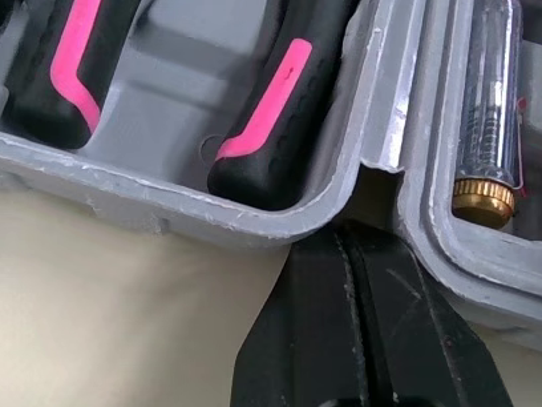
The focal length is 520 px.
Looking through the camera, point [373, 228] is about 3.3 inches away.
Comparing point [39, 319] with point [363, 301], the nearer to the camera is point [363, 301].
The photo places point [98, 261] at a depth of 3.7 inches.
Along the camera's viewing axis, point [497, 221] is 3.5 inches out.
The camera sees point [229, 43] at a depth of 3.8 inches.
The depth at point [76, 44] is 3.4 inches.
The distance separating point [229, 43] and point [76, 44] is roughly 1.0 inches.
